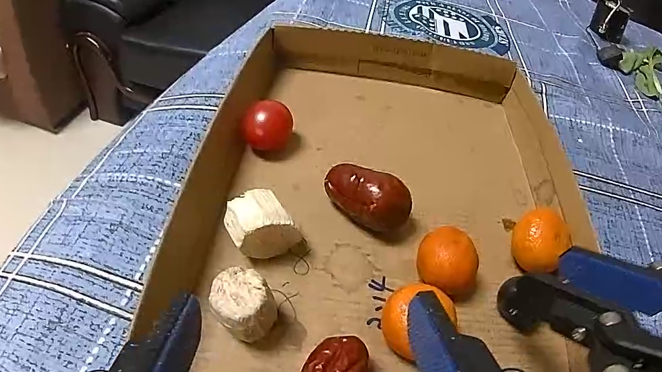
[INFO] the red tomato distance to camera: 9 in
[INFO] the red tomato located at column 267, row 122 to the cardboard box located at column 454, row 122 straight line: 6 in
